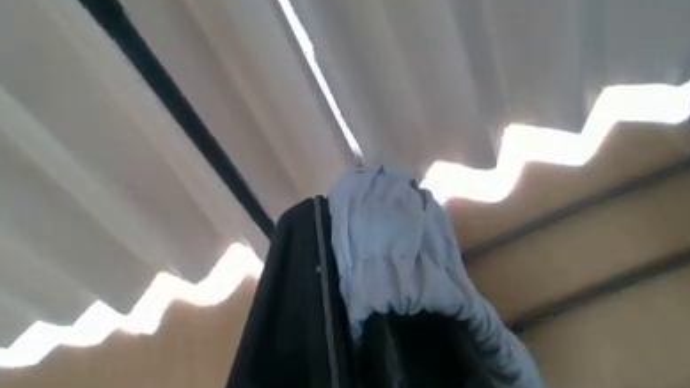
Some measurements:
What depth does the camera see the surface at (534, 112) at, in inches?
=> The camera is 48.2 inches from the surface at (534, 112).
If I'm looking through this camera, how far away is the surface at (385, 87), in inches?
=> Estimated at 43.0 inches.
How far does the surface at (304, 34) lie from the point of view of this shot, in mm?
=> The depth is 957 millimeters.
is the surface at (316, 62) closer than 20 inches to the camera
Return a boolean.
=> False
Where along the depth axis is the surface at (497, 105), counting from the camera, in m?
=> Approximately 1.194 meters.
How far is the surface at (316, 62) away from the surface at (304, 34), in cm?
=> 5.8 centimeters
